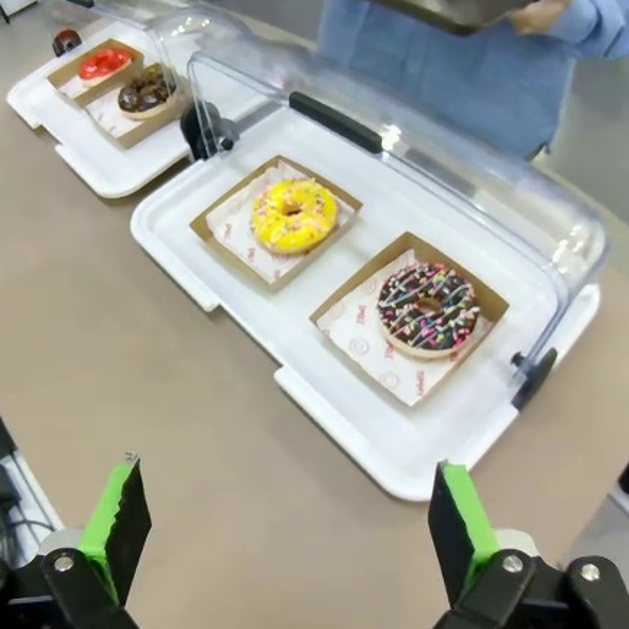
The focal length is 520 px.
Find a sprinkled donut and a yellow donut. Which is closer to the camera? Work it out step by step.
Sprinkled donut: pixel (427, 305), depth ≈ 45.8 cm
Yellow donut: pixel (295, 211), depth ≈ 55.4 cm
Comparison: 45.8 < 55.4
Closer: sprinkled donut
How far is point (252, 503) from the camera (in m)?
0.438
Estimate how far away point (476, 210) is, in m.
0.330
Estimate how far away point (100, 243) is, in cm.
61.8
